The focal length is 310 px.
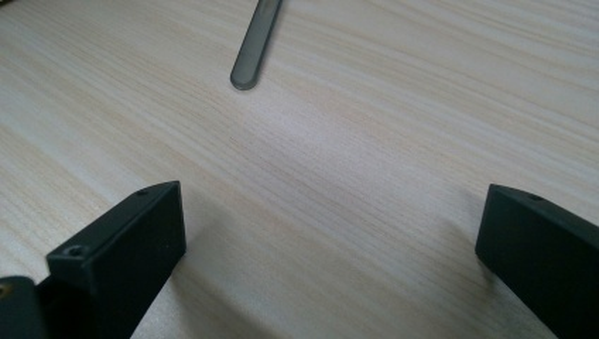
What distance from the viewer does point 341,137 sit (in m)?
0.119

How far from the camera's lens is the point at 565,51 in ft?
0.458

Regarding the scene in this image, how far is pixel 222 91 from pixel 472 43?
117 millimetres

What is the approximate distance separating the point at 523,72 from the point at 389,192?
88mm

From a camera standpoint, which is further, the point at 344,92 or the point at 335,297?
the point at 344,92

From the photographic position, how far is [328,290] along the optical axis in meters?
0.094

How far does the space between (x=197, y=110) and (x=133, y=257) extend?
0.075 m

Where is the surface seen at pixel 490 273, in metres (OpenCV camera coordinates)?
(0.061, 0.033, 0.097)

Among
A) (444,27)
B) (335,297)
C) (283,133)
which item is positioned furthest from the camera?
(444,27)

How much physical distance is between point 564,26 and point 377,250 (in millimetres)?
147

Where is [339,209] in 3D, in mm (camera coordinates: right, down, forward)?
(14, 14, 106)

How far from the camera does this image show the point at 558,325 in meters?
0.063

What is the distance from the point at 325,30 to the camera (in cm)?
14.5

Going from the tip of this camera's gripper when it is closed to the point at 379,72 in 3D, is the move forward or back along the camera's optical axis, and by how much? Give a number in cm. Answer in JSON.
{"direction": "forward", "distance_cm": 2.1}

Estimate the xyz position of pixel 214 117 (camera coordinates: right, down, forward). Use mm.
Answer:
(-34, -20, 122)

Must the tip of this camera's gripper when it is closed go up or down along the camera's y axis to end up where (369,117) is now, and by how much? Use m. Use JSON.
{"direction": "up", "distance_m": 0.027}

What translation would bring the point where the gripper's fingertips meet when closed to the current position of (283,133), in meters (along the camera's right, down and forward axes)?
(-0.015, -0.020, 0.007)

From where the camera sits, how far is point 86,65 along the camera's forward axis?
135 millimetres

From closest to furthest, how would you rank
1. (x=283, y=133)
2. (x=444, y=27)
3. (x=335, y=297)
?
1. (x=335, y=297)
2. (x=283, y=133)
3. (x=444, y=27)

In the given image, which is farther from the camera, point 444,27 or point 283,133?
point 444,27

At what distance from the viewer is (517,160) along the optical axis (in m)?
0.115

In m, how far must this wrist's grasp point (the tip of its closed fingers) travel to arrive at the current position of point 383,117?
0.038

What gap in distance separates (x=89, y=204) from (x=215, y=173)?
0.044m

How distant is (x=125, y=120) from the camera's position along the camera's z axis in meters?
0.122

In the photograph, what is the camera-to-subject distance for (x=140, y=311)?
6.5cm

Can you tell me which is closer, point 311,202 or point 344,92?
point 311,202

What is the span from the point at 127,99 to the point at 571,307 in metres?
0.152
